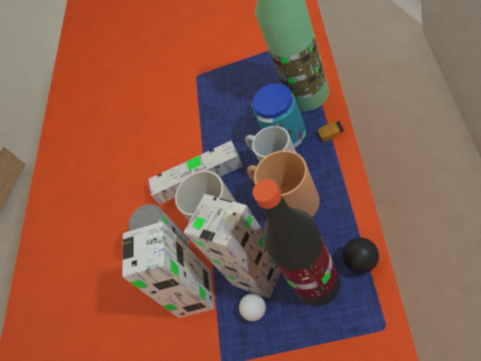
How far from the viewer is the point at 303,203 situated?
2.736ft

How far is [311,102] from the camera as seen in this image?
3.258ft

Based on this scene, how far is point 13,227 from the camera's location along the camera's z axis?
1.984 m

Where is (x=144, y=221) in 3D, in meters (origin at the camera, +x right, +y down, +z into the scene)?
(-0.163, 0.070, 0.841)

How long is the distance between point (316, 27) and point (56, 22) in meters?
2.051

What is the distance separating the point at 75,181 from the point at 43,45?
1.812m

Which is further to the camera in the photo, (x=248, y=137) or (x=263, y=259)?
(x=248, y=137)

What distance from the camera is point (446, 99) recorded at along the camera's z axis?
1637mm

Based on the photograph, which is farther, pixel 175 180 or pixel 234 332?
pixel 175 180

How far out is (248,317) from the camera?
0.787 meters

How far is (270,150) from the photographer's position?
95.8 centimetres

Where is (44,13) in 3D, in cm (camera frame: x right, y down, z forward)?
(-111.7, -94.9, 282.7)

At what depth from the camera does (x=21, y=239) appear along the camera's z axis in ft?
3.564

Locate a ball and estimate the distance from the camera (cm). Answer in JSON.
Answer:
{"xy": [361, 255], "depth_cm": 75.5}

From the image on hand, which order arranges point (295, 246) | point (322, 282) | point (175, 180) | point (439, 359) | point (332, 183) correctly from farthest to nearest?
point (439, 359), point (175, 180), point (332, 183), point (322, 282), point (295, 246)

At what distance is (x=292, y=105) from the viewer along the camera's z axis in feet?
2.957

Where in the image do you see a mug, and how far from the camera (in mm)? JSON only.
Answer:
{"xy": [288, 178], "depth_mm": 914}

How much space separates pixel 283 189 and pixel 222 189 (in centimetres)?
14.1

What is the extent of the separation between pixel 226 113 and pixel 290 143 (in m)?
0.248
